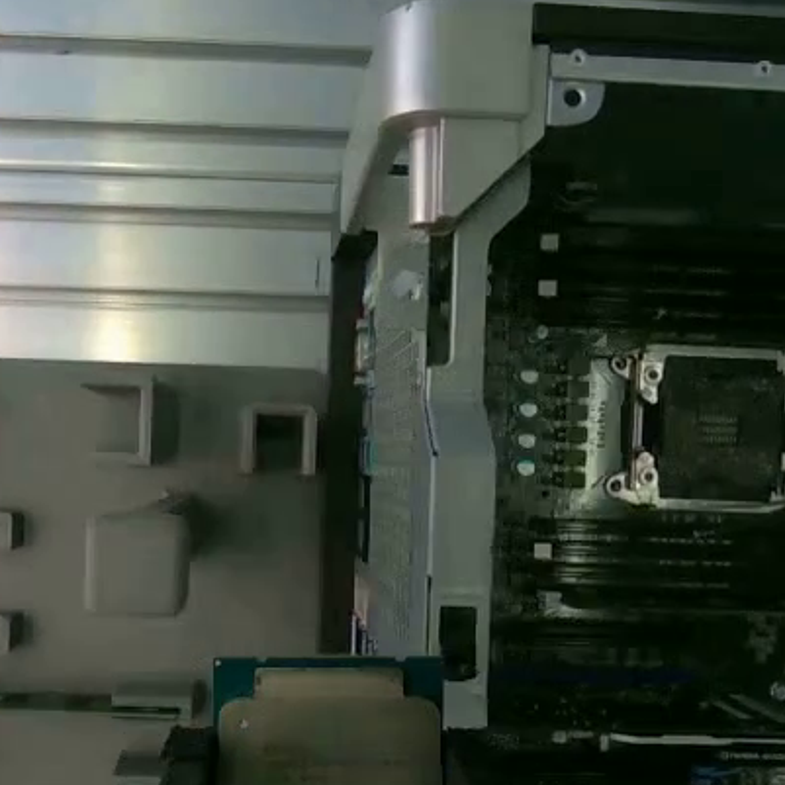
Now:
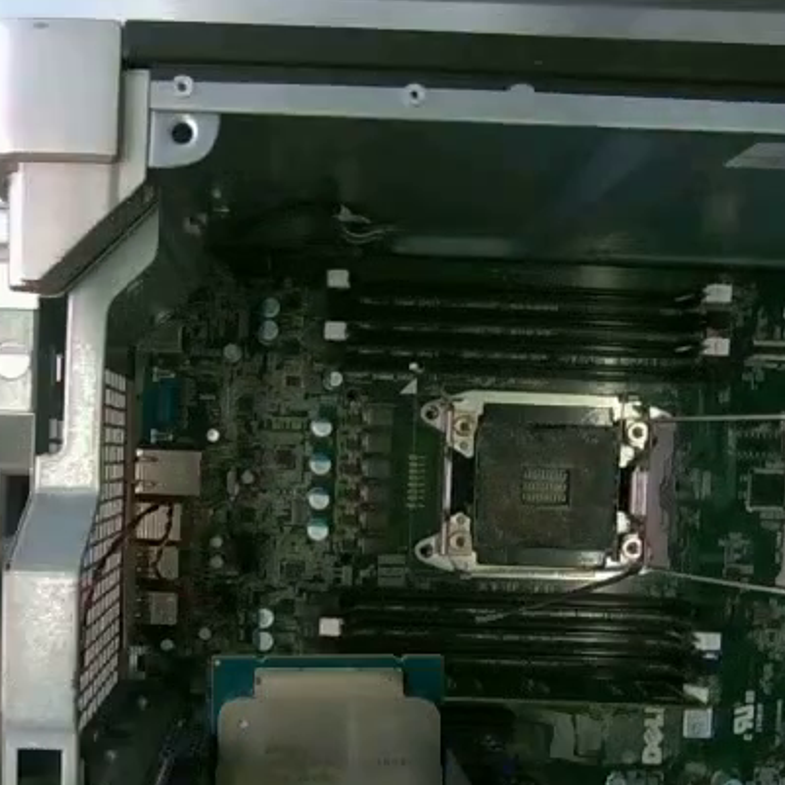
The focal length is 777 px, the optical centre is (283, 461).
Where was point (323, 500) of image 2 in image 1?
[531, 440]
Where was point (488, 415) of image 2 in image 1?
[670, 366]
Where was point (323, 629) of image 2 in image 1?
[537, 553]
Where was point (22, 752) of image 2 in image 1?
[444, 609]
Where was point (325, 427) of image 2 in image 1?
[533, 375]
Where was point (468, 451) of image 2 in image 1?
[653, 398]
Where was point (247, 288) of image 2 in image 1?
hidden
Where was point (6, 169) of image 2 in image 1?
[414, 125]
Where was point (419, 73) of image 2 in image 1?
[767, 52]
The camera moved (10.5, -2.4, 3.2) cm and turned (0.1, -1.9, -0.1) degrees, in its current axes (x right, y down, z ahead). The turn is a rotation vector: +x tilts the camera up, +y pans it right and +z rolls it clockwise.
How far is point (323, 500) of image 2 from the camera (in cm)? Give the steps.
Same point in image 1: (531, 440)
Lens distortion: small
Without the rotation = (531, 440) rotated by (-0.1, 1.9, 0.1) degrees = (560, 442)
Disparity in x = 560 − 323 = 237 px
Pixels from centre = 560 − 283 = 277 px
Depth = (focal length × move right − pixels from centre × move ahead) / disparity = (777 × 10.5 − 277 × 3.2) / 237 = (8158.5 − 886.4) / 237 = 7272.1 / 237 = 30.7 cm
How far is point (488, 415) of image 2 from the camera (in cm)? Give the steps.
Same point in image 1: (670, 366)
Lens distortion: small
Without the rotation = (670, 366) rotated by (-0.1, 1.9, 0.1) degrees = (703, 366)
Disparity in x = 703 − 488 = 215 px
Pixels from centre = 703 − 283 = 420 px
Depth = (focal length × move right − pixels from centre × move ahead) / disparity = (777 × 10.5 − 420 × 3.2) / 215 = (8158.5 − 1344) / 215 = 6814.5 / 215 = 31.7 cm
